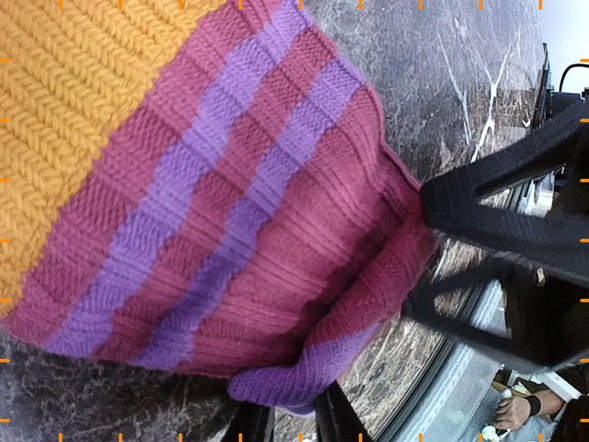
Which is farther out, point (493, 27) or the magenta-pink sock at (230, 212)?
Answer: point (493, 27)
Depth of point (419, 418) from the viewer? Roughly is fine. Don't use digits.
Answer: two hundred ten millimetres
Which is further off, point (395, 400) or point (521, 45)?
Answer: point (521, 45)
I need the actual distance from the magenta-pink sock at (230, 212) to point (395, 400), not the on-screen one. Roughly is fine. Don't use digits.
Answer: one hundred seventy-eight millimetres
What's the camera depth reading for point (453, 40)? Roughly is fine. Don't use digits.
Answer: one hundred thirty-three millimetres
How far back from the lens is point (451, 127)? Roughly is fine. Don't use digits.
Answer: one hundred forty-two millimetres
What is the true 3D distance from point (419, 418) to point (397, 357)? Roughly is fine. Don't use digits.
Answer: one hundred fifteen millimetres
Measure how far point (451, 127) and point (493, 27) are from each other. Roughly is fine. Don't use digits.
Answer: one hundred thirty-five millimetres
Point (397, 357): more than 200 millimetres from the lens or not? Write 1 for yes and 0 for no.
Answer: 0
